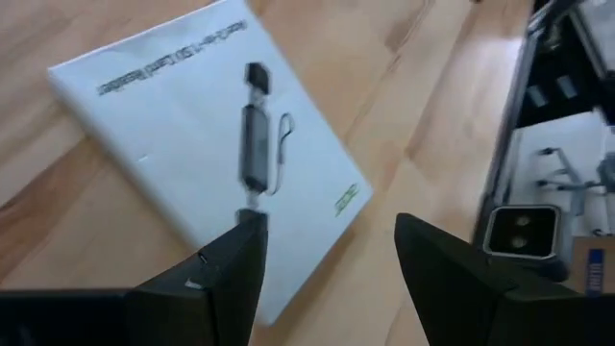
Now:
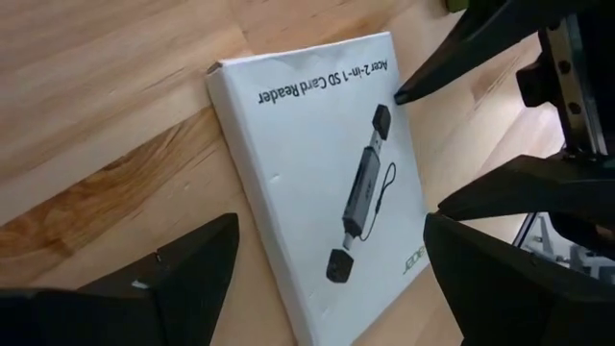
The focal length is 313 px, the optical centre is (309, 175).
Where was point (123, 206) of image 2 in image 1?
[29, 239]
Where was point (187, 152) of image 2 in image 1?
[82, 176]
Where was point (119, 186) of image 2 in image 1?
[19, 223]
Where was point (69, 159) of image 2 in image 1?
out of view
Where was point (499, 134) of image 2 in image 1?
[433, 74]
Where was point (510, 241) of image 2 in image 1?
[485, 172]
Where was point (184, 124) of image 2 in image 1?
[70, 153]
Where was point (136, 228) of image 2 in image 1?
[49, 255]
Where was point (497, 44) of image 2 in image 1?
moved
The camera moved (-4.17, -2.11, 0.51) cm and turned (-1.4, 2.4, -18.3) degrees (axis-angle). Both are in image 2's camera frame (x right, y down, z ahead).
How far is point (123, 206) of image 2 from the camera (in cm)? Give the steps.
Match in image 1: (29, 239)
Lens distortion: small
With the camera's turn undone = (29, 239) rotated by (1.4, -2.4, 18.3) degrees = (0, 137)
Parallax in x = 0 - 123 = -123 px
Pixels from centre = 0 - 309 = -309 px
Depth = (focal length · move right - pixels from centre · move ahead) / parallax = (313 · (-4.17) - (-309) · 0.51) / (-123) = (-1305.21 - (-157.59)) / (-123) = -1147.62 / (-123) = 9.3 cm
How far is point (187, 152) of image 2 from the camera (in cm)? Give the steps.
Match in image 1: (82, 176)
Lens distortion: small
With the camera's turn undone = (82, 176) rotated by (1.4, -2.4, 18.3) degrees = (74, 92)
Parallax in x = 74 - 187 = -113 px
Pixels from centre = 74 - 309 = -235 px
Depth = (focal length · move right - pixels from centre · move ahead) / parallax = (313 · (-4.17) - (-235) · 0.51) / (-113) = (-1305.21 - (-119.85)) / (-113) = -1185.36 / (-113) = 10.5 cm
